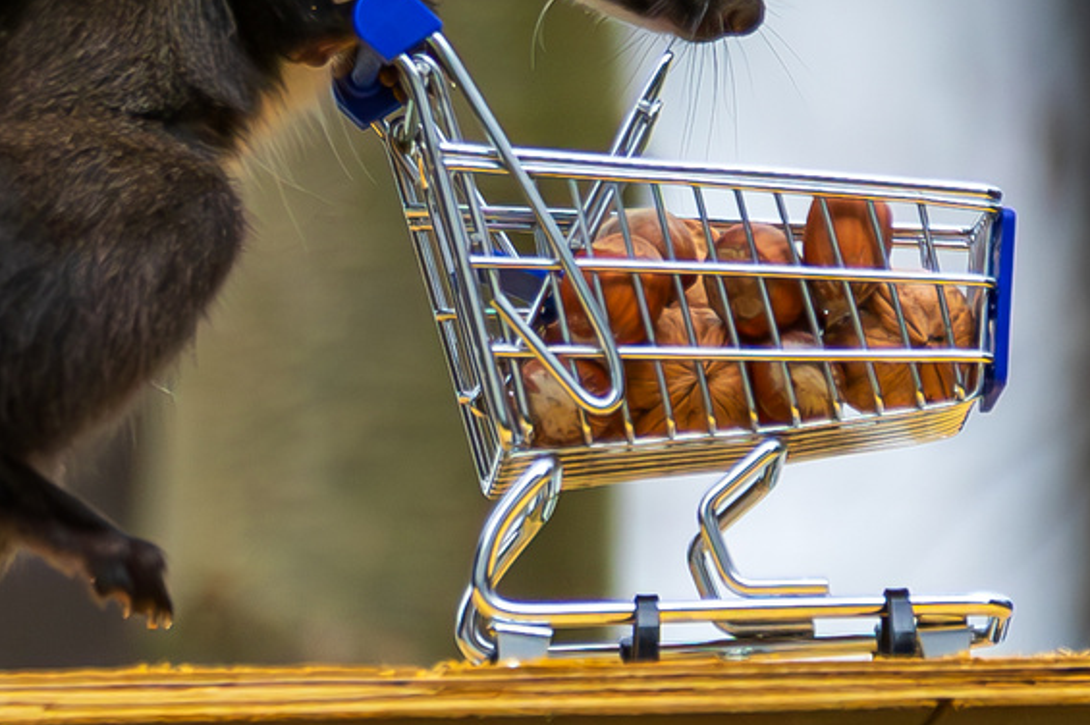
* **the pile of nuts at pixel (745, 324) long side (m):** 0.085
